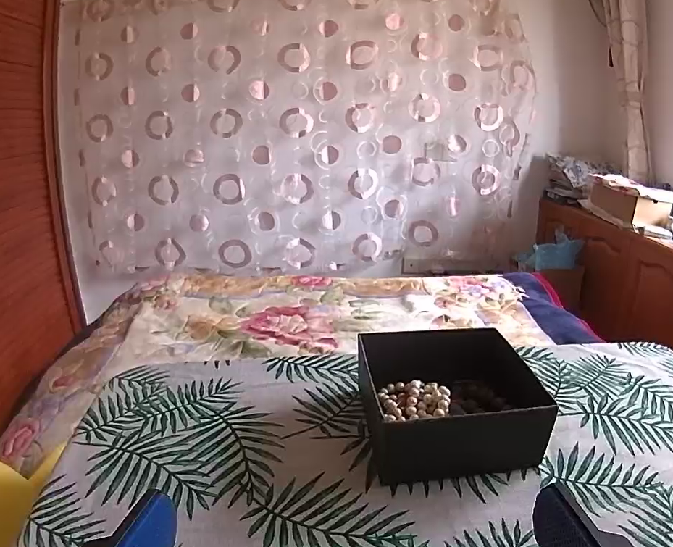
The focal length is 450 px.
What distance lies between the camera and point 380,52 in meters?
1.973

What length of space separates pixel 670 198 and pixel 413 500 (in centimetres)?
194.2

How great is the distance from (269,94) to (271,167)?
0.363 meters

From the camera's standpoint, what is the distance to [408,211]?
2.227 metres

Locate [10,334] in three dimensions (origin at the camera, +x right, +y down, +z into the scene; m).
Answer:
(-0.792, 0.101, 0.865)

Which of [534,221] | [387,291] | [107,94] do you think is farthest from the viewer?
[534,221]

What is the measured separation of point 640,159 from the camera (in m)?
1.818

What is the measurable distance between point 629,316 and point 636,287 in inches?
5.04

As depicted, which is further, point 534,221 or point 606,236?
point 534,221

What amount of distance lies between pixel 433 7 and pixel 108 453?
228.7 centimetres

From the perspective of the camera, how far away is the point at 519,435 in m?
0.276

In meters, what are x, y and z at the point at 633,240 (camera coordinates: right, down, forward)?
(1.199, -0.196, 1.535)

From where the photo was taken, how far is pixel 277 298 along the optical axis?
4.631 feet

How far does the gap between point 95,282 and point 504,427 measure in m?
2.334

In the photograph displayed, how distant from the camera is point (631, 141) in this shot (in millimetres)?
1809

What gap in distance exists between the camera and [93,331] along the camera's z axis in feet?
3.824

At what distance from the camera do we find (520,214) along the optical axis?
2255 mm

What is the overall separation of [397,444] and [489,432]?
0.064 m

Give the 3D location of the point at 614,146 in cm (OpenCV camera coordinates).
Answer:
(144.5, -75.4, 198.6)

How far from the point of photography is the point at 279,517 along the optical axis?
0.256m

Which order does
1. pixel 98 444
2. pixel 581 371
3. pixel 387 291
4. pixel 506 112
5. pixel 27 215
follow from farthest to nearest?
pixel 506 112, pixel 387 291, pixel 27 215, pixel 581 371, pixel 98 444

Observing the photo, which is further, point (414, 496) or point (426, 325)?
point (426, 325)

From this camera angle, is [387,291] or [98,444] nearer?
[98,444]
